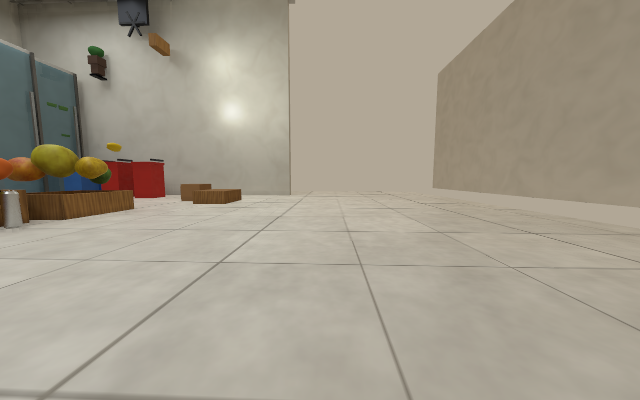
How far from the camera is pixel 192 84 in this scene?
3.877 meters

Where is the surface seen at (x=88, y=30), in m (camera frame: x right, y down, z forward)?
(-3.907, -2.861, 3.863)

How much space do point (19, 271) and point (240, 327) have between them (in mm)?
846

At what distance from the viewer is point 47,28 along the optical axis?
3887 mm

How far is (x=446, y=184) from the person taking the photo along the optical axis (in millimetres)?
6280

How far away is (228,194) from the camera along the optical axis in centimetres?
272.3

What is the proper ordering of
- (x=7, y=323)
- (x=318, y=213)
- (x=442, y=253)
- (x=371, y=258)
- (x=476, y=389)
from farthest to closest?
1. (x=318, y=213)
2. (x=442, y=253)
3. (x=371, y=258)
4. (x=7, y=323)
5. (x=476, y=389)

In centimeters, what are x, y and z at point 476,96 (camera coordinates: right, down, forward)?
(342.9, -226.8, 501.6)

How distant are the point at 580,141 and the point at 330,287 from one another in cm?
415.2

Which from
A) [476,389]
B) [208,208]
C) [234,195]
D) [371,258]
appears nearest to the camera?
[476,389]

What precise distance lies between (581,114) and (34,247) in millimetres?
5126

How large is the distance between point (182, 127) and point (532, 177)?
19.083 ft

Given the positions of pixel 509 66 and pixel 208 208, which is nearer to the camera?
pixel 208 208

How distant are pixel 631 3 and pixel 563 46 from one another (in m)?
0.710

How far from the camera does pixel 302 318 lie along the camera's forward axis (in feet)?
1.602

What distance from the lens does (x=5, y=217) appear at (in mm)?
1330

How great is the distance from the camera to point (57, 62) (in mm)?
3934

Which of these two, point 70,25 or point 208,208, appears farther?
point 70,25

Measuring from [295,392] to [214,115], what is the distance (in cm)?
435.4

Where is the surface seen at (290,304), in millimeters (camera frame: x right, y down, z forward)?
(-70, 248, 542)

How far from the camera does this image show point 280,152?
12.875 ft

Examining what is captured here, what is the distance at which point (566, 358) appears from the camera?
14.99 inches

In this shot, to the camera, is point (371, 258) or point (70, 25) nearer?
point (371, 258)
